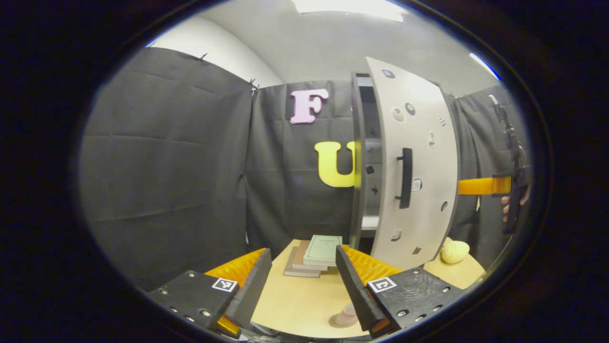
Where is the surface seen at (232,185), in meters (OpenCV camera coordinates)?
(-0.517, 0.090, 1.035)

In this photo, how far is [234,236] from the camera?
96.5 cm

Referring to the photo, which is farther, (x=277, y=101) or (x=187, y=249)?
(x=277, y=101)

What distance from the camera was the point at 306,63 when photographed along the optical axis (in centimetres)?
210.0

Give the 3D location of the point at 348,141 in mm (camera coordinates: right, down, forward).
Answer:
(333, -278, 1066)

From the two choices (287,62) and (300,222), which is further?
(287,62)

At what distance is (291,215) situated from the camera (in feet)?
3.690

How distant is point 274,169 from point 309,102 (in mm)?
709

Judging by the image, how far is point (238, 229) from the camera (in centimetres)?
101.0

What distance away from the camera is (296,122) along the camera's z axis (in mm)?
1178

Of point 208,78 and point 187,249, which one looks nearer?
point 187,249

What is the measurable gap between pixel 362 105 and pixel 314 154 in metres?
0.524

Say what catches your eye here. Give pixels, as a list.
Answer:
- grey ceiling [323, 43]
- bright ceiling light [347, 6]
- round wooden table [304, 305]
- white wall [214, 47]

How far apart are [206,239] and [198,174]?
49.0 centimetres

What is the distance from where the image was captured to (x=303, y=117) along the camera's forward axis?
3.832 feet

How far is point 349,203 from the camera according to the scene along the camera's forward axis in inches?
39.92

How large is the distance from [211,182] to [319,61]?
276.9cm

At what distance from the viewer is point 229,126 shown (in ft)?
3.419
